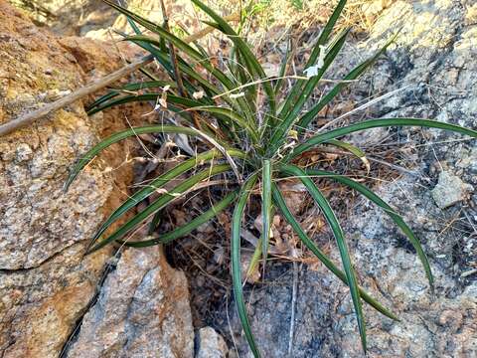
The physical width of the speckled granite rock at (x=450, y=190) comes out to 1.6 inches.
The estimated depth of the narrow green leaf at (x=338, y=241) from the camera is 27.6 inches.
